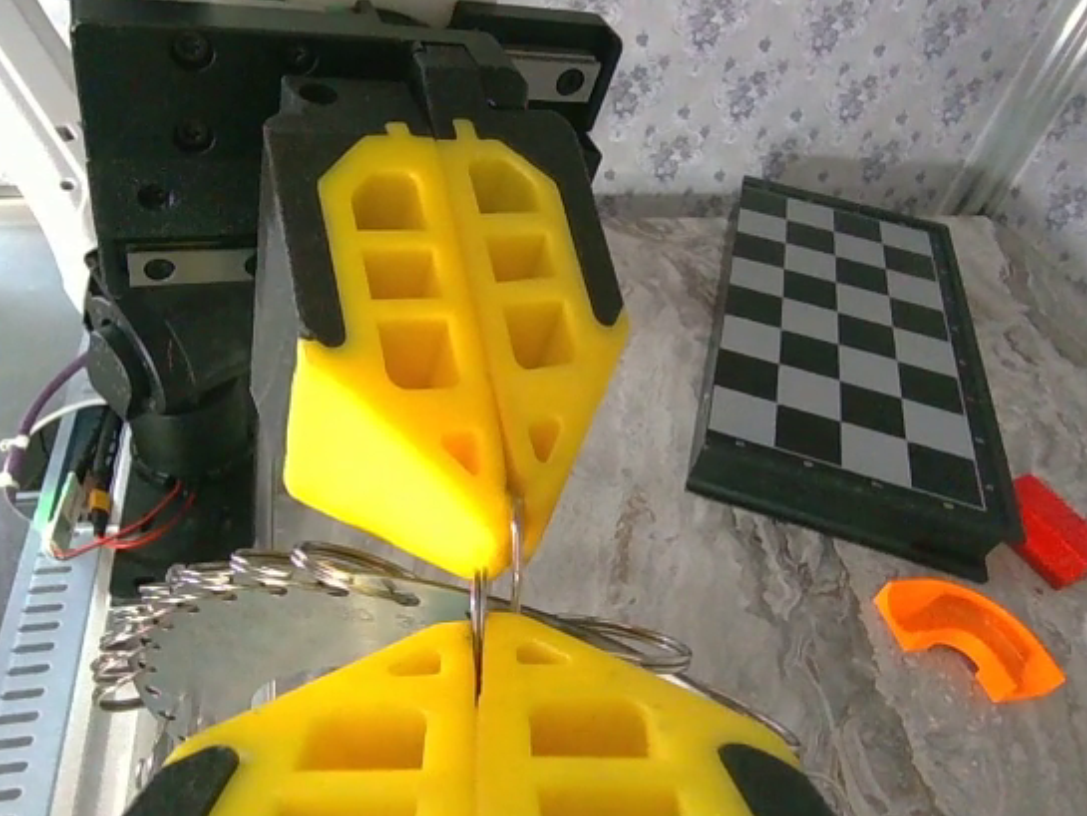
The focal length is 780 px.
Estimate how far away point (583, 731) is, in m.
0.072
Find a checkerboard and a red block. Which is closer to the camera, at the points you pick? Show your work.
Checkerboard: pixel (848, 406), depth: about 49.4 cm
Red block: pixel (1060, 545), depth: about 44.6 cm
Comparison: 44.6 < 49.4
Closer: red block
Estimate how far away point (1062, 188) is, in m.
0.749
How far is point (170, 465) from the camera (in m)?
0.422
